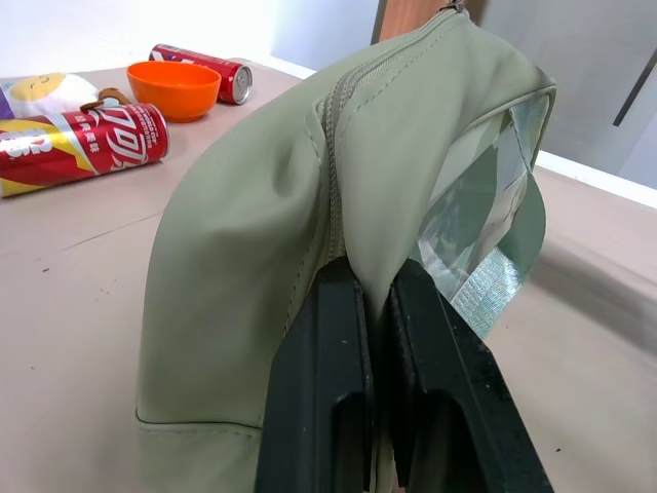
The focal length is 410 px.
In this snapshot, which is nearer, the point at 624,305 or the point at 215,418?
the point at 215,418

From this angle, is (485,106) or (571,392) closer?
(485,106)

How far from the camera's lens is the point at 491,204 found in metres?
0.165

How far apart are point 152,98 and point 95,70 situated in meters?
0.234

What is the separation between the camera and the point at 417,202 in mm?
83

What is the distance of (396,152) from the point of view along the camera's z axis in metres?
0.088

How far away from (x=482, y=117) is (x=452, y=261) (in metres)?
0.054

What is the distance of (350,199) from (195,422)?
0.245ft

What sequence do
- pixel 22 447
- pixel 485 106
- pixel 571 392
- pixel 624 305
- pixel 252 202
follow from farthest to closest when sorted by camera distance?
pixel 624 305
pixel 571 392
pixel 22 447
pixel 485 106
pixel 252 202

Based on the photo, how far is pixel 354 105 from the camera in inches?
3.68

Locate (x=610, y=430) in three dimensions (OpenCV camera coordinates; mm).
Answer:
(150, 99, 212)

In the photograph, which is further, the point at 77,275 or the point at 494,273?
the point at 77,275

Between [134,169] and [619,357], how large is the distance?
16.23 inches

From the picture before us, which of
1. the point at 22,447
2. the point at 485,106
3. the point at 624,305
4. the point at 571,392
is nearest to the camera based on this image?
the point at 485,106

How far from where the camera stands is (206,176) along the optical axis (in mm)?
98

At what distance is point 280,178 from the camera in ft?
0.317

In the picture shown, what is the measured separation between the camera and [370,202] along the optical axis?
0.083 m

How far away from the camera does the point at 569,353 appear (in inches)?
10.18

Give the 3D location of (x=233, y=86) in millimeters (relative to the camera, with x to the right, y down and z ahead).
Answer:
(-128, -213, 536)

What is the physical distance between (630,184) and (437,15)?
0.620 m

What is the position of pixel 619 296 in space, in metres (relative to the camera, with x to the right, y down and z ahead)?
(0.236, 0.041, 0.323)

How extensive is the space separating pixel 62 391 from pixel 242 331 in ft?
0.467

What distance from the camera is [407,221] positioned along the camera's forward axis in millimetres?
81
